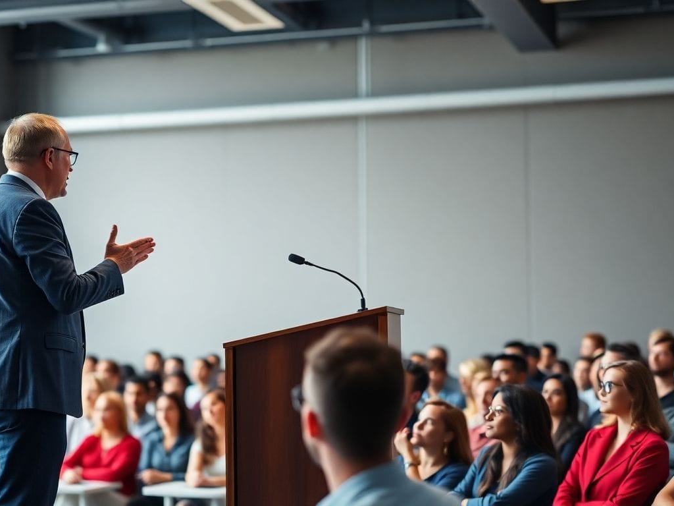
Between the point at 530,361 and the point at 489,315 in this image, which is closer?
the point at 530,361

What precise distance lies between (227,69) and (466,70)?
230 centimetres

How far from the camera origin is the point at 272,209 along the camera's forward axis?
9.66 m

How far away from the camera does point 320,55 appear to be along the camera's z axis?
31.6 ft

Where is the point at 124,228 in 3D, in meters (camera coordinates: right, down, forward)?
(-2.08, -0.23, 9.98)

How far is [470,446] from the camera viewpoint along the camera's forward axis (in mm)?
5031

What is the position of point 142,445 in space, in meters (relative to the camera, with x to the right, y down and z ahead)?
(-1.15, 1.13, 6.02)

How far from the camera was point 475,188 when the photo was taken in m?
9.22

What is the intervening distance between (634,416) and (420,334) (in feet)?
18.0

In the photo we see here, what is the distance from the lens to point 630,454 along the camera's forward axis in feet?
12.0

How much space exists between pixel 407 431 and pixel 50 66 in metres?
7.25

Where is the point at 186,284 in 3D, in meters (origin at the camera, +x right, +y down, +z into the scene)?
(-1.43, 0.30, 9.76)

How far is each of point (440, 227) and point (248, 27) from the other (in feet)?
8.36

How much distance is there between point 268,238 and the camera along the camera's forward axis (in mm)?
9631

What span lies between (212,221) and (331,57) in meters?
1.90

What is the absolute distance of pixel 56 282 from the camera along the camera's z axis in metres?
2.39

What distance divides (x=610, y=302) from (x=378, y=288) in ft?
6.64

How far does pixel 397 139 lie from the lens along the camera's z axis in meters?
9.42

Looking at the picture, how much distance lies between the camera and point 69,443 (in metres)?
6.41

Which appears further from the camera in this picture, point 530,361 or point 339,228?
point 339,228
